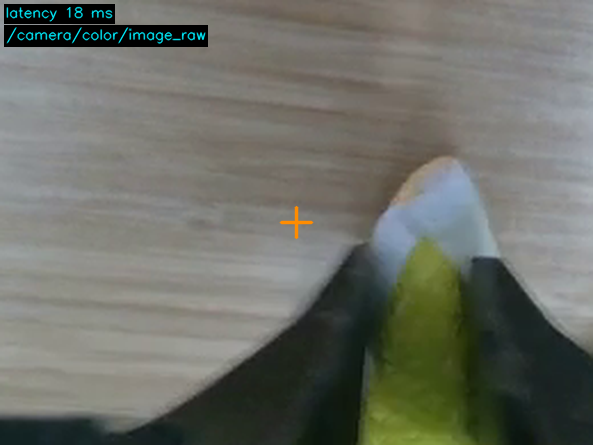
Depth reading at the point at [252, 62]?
5.7 inches.
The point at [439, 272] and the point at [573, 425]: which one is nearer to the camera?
The point at [573, 425].
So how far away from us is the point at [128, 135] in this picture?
6.0 inches.
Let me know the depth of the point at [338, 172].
6.0 inches.
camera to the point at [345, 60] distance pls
5.6 inches.
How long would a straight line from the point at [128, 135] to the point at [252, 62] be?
0.9 inches.
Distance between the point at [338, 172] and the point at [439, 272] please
1.0 inches.
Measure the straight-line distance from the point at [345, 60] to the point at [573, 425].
3.2 inches.
